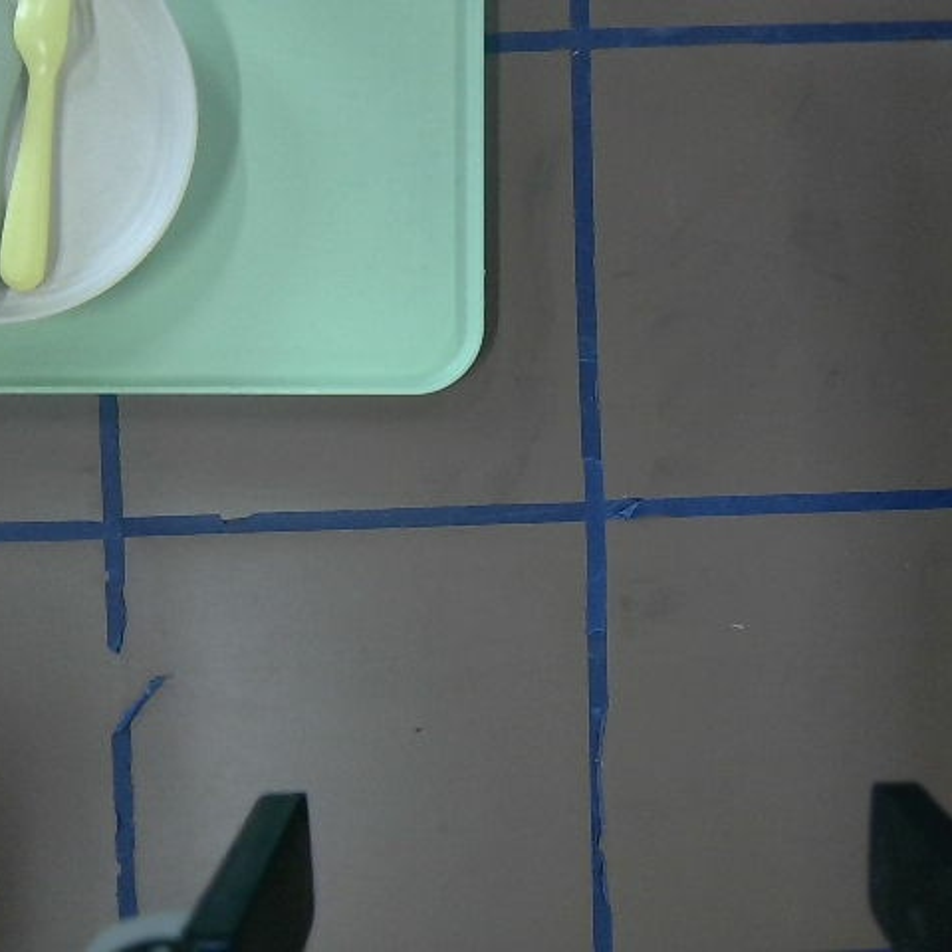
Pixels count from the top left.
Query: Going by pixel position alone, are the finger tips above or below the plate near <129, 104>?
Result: below
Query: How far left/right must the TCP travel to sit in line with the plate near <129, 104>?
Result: left 20.7 cm
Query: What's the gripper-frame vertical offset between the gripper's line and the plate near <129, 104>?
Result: up 21.2 cm
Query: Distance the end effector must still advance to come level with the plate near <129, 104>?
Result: 31.9 cm
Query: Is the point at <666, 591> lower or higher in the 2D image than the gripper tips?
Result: higher
